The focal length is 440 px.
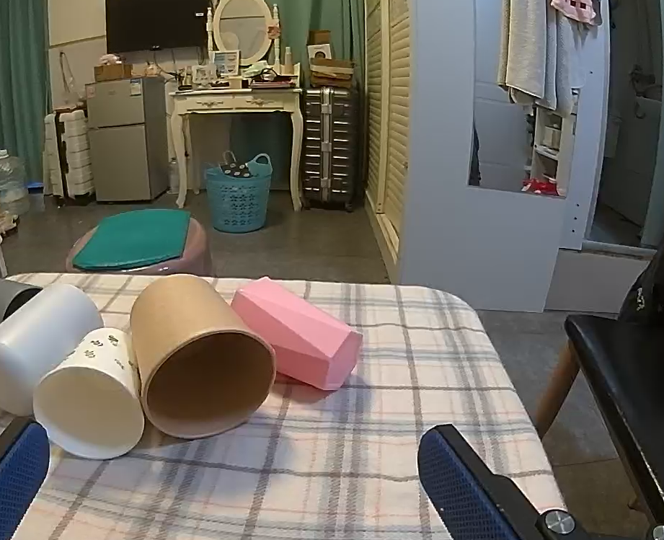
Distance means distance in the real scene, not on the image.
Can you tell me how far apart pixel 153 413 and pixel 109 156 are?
104.91 inches

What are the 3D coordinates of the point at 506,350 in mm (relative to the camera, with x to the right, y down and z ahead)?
(578, 249, 1360)

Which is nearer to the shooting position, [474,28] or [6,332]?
[6,332]

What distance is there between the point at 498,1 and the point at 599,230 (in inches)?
39.81

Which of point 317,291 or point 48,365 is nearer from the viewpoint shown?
point 48,365

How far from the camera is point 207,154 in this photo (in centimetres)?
269.8

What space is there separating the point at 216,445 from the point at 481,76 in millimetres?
1362

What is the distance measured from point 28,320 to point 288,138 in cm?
249.6

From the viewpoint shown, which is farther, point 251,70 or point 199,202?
point 199,202

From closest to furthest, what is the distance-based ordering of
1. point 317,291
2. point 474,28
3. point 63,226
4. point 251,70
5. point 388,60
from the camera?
point 317,291, point 474,28, point 388,60, point 63,226, point 251,70

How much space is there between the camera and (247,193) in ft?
6.747

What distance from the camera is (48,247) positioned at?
1902 mm

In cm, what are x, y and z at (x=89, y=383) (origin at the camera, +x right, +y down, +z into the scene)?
(-14.0, 6.6, 22.6)

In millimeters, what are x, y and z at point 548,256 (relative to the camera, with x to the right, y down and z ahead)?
(798, -58, 1493)

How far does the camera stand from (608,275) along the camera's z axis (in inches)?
61.12

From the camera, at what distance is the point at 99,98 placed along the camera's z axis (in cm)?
231.1

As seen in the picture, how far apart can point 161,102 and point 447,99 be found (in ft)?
6.653

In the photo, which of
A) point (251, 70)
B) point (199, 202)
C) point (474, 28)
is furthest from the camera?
point (199, 202)

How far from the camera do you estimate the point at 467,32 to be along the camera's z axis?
1194 mm

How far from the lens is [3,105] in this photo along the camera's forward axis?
263.2 cm

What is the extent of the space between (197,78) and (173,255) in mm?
2198

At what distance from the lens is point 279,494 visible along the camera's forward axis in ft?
0.785

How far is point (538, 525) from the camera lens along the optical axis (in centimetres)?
7.0
